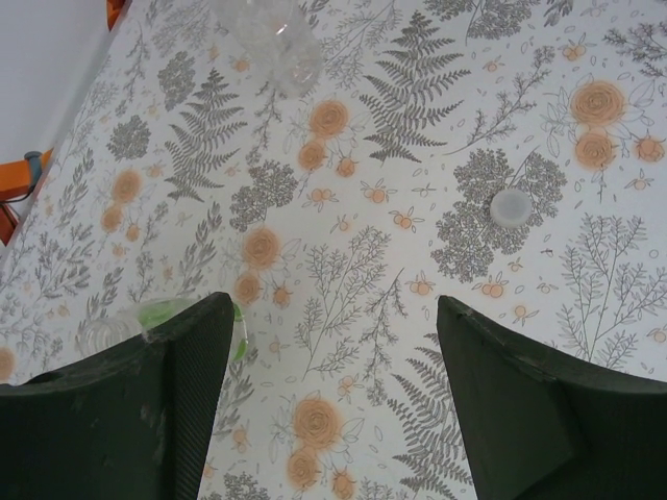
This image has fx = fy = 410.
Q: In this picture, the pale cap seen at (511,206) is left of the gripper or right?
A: right
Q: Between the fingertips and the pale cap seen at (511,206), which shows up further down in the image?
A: the fingertips
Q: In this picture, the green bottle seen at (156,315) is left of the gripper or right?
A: left
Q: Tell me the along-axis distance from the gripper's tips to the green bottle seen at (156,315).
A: 7.3 centimetres
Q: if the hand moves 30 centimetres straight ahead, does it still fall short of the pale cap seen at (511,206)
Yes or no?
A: no
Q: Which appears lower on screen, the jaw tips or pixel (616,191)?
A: the jaw tips
